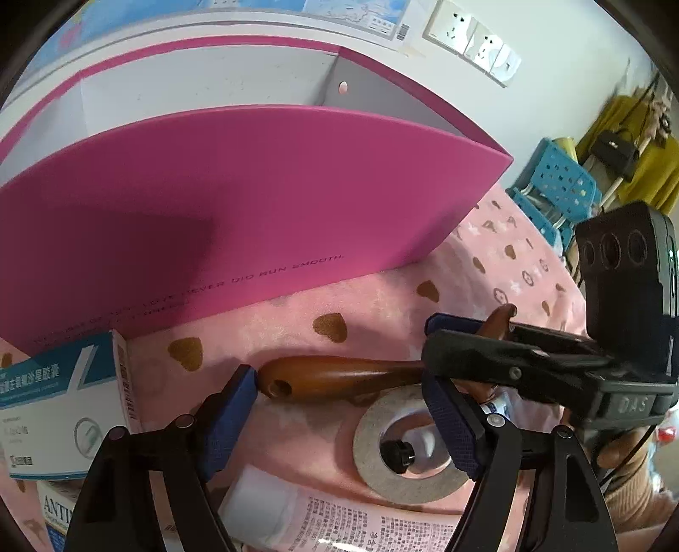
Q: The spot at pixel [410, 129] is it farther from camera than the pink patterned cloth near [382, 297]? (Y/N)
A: N.
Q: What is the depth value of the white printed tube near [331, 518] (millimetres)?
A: About 70 millimetres.
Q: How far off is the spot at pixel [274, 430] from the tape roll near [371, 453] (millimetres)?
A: About 45 millimetres.
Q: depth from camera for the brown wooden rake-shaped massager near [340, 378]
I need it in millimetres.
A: About 108 millimetres.
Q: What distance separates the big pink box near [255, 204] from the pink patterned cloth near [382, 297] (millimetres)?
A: About 106 millimetres.
